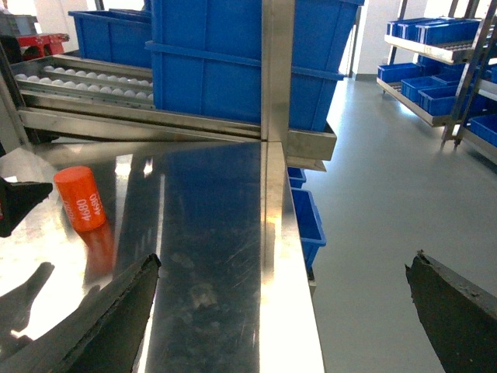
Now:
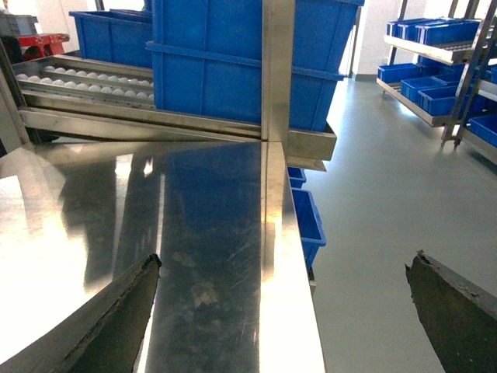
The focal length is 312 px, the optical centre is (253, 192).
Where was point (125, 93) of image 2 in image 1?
[124, 93]
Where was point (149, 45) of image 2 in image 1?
[148, 45]
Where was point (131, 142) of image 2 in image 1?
[131, 142]
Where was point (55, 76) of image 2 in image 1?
[54, 76]
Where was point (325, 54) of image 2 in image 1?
[325, 54]
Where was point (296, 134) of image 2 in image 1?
[296, 134]
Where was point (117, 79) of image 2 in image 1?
[116, 79]
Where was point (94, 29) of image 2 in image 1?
[93, 29]
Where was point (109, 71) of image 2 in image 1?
[108, 71]
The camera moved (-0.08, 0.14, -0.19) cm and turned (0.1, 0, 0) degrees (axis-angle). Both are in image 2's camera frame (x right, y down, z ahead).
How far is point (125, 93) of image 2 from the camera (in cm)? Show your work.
Match in image 1: (124, 93)
Lens distortion: small
With the camera's turn undone = (124, 93) rotated by (-0.1, 0, 0) degrees = (124, 94)
Shift in x = 124 − 125 = -1 px, too small to triangulate
Depth by eye ≈ 98.9 cm
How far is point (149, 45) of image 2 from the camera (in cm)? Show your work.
Match in image 1: (148, 45)
Lens distortion: small
With the camera's turn undone = (148, 45) rotated by (-0.1, 0, 0) degrees = (148, 46)
Shift in x = 148 − 149 = -1 px, too small to triangulate
Depth by eye ≈ 72.4 cm
